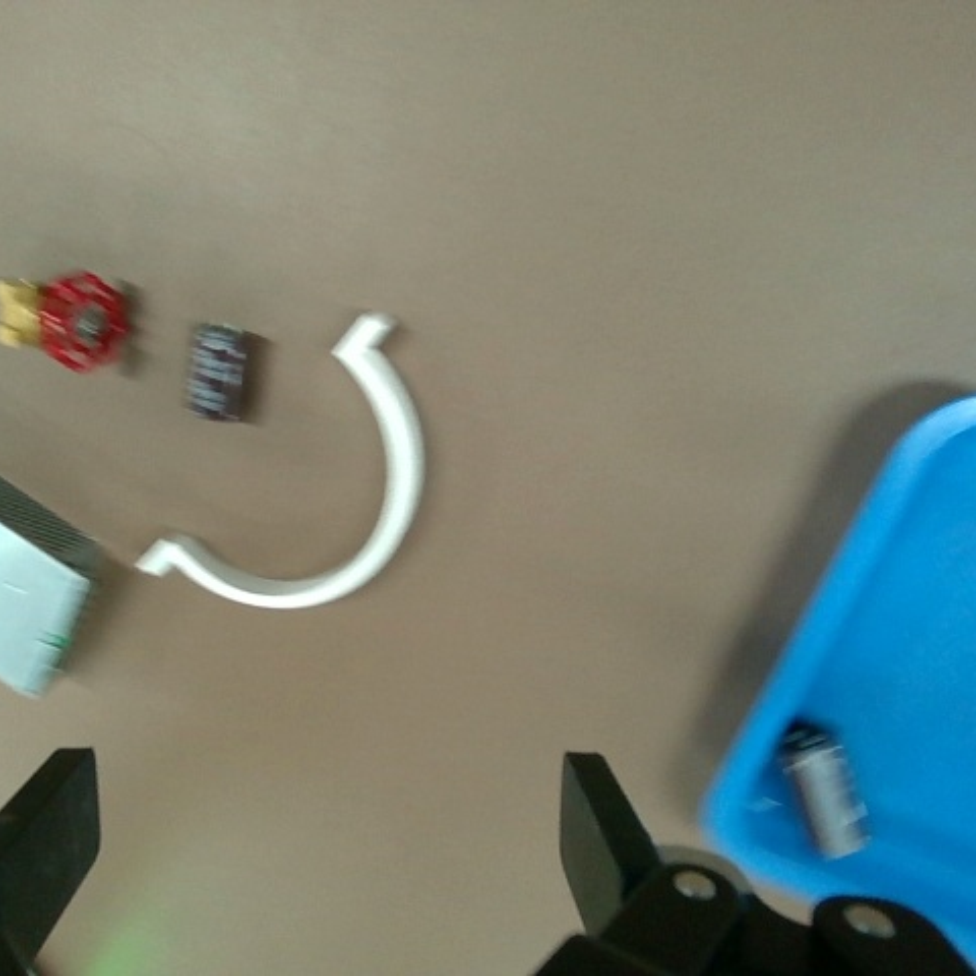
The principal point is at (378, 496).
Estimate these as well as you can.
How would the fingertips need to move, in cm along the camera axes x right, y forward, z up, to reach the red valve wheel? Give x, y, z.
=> (-14.4, 24.4, 15.5)
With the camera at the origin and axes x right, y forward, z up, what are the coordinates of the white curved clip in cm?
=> (0.7, 40.8, -1.6)
